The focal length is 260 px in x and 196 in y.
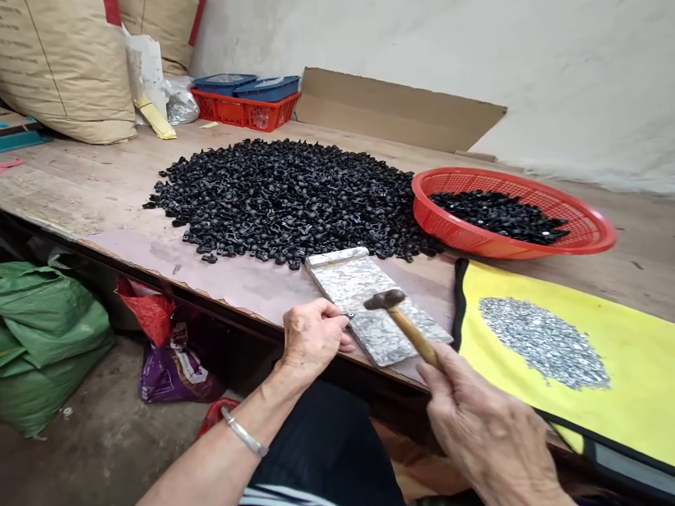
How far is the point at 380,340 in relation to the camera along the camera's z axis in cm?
34.8

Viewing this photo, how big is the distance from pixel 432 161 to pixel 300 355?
90.8cm

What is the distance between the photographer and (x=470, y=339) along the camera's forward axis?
404mm

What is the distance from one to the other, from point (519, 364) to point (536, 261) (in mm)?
309

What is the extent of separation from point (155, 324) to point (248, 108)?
87.0 centimetres

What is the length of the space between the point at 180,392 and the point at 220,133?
1.046 meters

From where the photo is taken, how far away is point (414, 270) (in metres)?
0.498

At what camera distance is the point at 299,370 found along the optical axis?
24.3cm

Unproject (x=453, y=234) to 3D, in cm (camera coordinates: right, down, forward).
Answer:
(17.6, -3.8, 50.4)

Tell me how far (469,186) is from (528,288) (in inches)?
11.79

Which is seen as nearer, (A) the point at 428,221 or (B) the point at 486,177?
(A) the point at 428,221

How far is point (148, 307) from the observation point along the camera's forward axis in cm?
41.8

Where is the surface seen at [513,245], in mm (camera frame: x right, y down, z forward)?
(240, -14, 477)

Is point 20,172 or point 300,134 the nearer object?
point 20,172

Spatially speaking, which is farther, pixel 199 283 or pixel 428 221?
pixel 428 221

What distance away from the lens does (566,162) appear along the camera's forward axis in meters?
0.993

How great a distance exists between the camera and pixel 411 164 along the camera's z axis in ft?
2.844

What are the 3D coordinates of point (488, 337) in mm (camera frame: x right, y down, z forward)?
(183, 146, 411)

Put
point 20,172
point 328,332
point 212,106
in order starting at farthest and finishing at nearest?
point 212,106, point 20,172, point 328,332

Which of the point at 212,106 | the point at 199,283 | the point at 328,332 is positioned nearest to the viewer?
the point at 328,332

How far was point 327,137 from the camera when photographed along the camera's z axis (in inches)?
34.95

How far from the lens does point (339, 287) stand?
395 mm

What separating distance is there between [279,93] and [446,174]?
56.9cm
